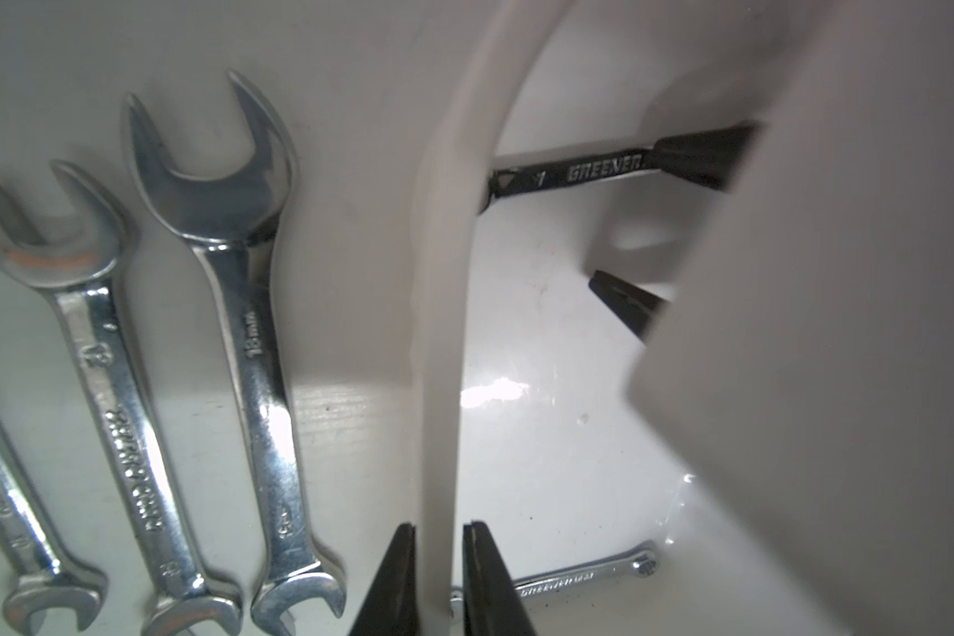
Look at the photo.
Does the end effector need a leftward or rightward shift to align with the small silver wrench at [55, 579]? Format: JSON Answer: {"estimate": "left"}
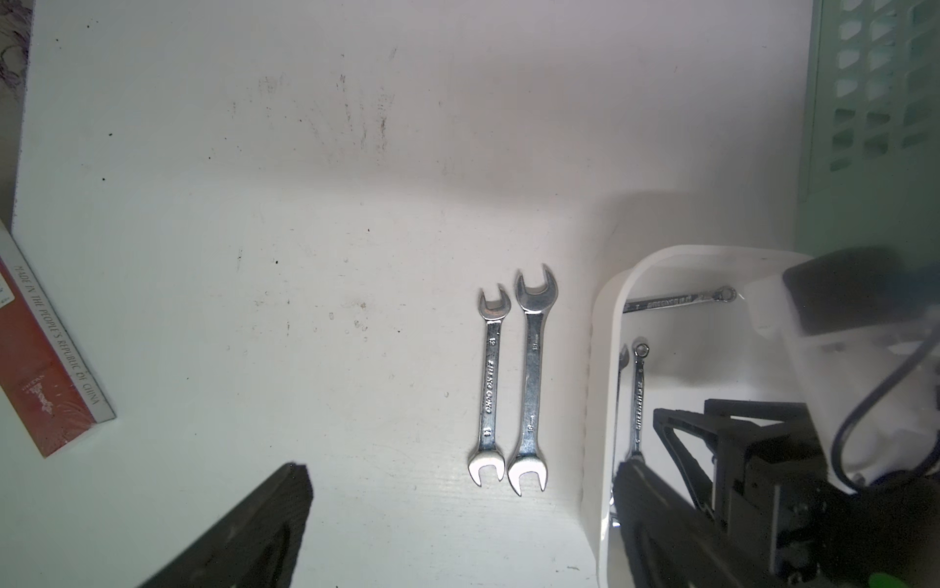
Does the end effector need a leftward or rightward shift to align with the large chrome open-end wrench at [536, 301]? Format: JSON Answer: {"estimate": "right"}
